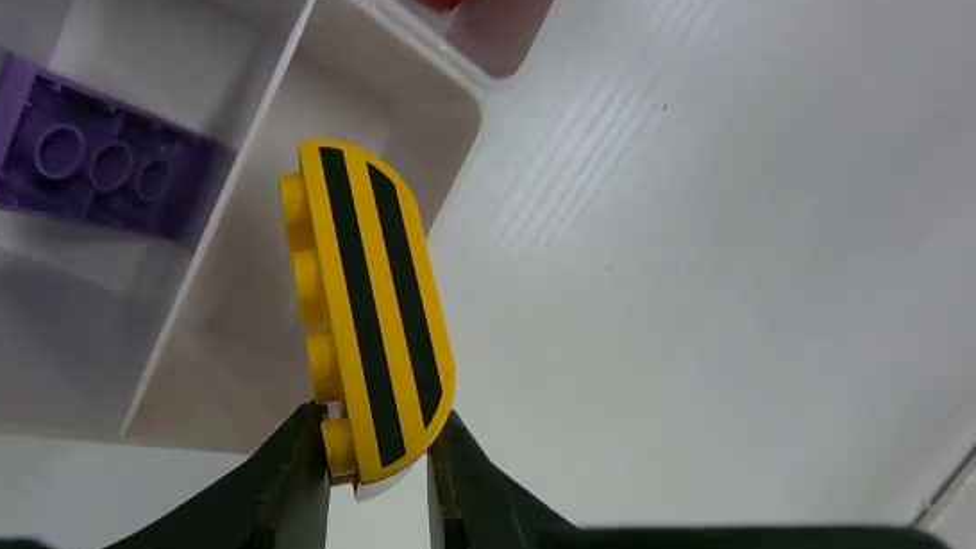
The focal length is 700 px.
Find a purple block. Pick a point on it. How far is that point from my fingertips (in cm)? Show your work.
Where the fingertips would meet: at (378, 420), depth ≈ 14.9 cm
Purple block: at (68, 152), depth ≈ 16.0 cm
Ahead = object depth - fingertip depth = 16.0 - 14.9 = 1.1 cm
Right of the fingertips ≈ -7.2 cm
Down from the fingertips ≈ -6.0 cm
Distance = √(ahead² + right² + down²) = √(1.1² + (-7.2)² + (-6.0)²) = 9.4 cm
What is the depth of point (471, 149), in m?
0.156
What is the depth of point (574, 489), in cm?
28.0
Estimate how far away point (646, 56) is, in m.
0.233
